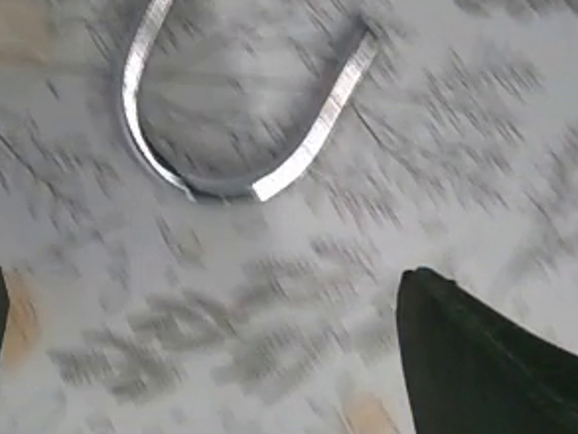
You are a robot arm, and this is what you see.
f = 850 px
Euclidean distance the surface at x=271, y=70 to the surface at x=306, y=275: 5.4 centimeters.
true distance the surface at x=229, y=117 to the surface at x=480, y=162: 6.6 centimeters.
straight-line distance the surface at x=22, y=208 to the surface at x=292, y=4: 8.4 centimeters.
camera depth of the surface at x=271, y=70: 21.0 centimeters.
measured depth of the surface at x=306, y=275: 22.3 centimeters.
